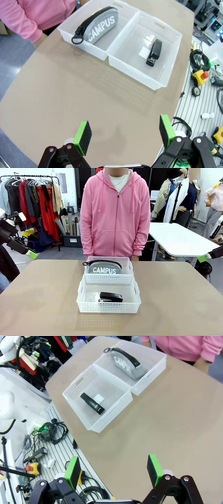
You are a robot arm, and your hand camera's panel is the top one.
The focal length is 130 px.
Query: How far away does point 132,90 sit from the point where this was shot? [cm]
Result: 43.1 centimeters
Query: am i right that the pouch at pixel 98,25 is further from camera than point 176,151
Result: Yes
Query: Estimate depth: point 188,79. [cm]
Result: 64.0 centimeters
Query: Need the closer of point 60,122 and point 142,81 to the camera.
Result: Point 60,122
